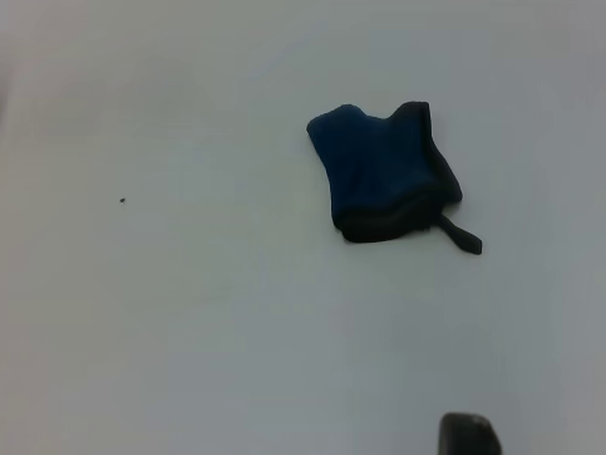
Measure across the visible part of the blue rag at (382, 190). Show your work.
Real size ≈ 9.8 cm
Endpoints: (332, 210), (447, 165)
Size in pixels = √((447 − 332)² + (210 − 165)²) = 123 px
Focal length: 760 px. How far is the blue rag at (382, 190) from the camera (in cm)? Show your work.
Depth = focal length × real size ÷ size in pixels = 760 × 9.8 ÷ 123 = 60.6 cm
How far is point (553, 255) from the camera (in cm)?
55.6
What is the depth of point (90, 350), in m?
0.53
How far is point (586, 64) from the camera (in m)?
0.66
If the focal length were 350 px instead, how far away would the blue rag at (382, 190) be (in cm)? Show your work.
Depth = focal length × real size ÷ size in pixels = 350 × 9.8 ÷ 123 = 27.9 cm
